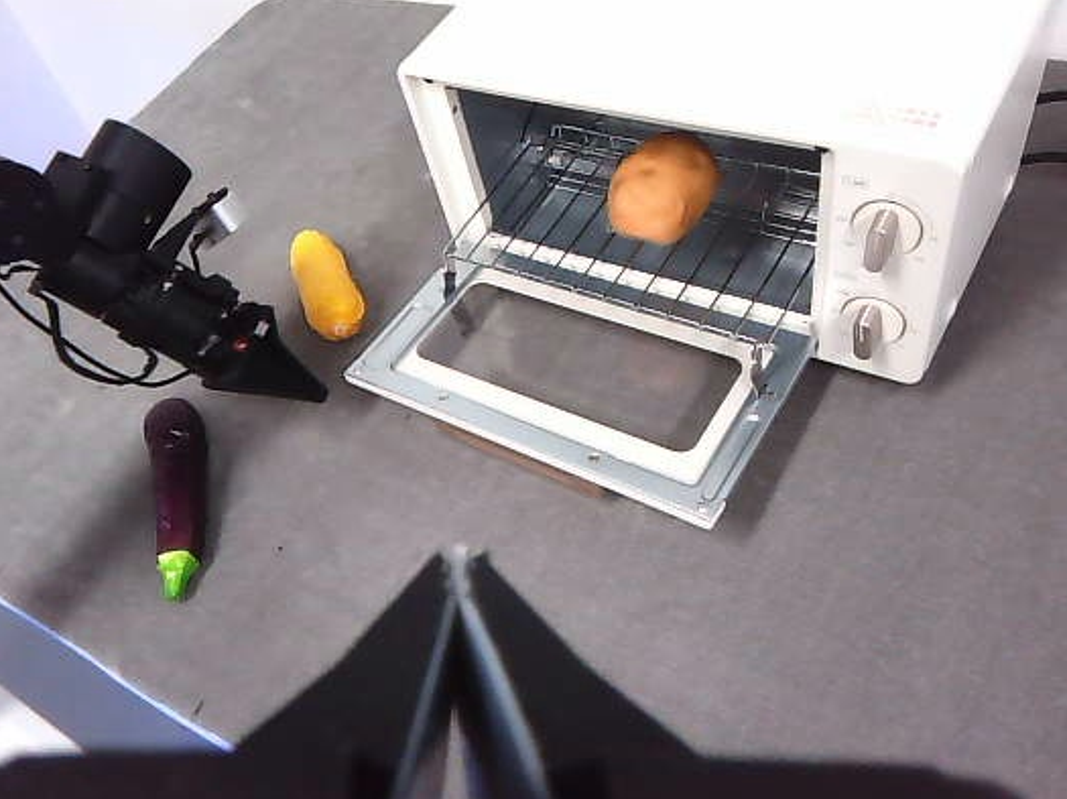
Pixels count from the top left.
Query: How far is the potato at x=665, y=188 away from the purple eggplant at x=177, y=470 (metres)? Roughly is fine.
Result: I get 0.40 metres.
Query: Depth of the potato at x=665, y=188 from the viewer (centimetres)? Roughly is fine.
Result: That's 59 centimetres.
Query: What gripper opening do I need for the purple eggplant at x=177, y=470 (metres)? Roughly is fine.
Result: About 0.04 metres, judging by the image.
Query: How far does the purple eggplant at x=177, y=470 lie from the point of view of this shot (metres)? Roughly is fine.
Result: 0.67 metres.
